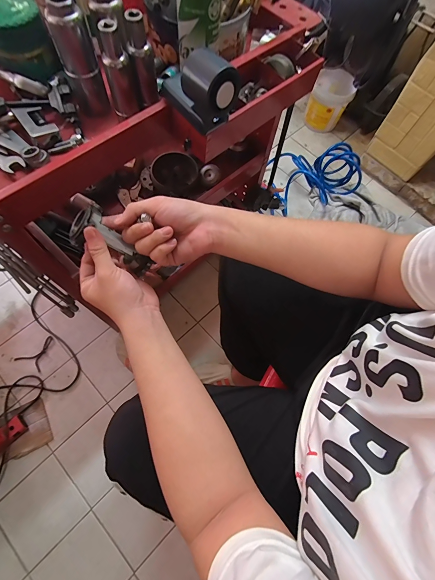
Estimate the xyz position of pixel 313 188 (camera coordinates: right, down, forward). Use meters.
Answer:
(0.444, -0.467, 1.299)

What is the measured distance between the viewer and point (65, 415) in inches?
36.39

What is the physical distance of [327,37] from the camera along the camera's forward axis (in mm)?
1391

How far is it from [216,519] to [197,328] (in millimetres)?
761

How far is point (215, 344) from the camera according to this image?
3.367 ft

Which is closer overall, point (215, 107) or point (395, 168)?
point (215, 107)

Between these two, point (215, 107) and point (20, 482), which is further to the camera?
point (20, 482)

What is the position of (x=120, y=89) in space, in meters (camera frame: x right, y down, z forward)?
(-0.152, -0.314, 0.440)

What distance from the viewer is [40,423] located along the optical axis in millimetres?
904

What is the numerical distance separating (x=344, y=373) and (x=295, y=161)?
1187 mm

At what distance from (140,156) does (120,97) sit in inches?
16.83

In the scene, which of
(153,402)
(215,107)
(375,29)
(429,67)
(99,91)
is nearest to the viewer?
(153,402)

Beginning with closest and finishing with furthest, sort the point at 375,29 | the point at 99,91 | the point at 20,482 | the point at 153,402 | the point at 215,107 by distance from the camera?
the point at 153,402
the point at 215,107
the point at 99,91
the point at 20,482
the point at 375,29

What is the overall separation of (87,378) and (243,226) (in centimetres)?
86.1

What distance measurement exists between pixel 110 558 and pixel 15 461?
0.40 metres

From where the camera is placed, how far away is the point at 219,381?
0.88 m

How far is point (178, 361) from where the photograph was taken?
1.198 ft

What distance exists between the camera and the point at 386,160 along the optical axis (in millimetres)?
1333

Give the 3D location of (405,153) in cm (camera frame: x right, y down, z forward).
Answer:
(84.2, -60.8, 125.7)

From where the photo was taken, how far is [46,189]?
75.1cm

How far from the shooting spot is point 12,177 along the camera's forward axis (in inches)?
17.19

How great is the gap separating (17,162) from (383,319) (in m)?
0.56

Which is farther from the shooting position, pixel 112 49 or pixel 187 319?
pixel 187 319
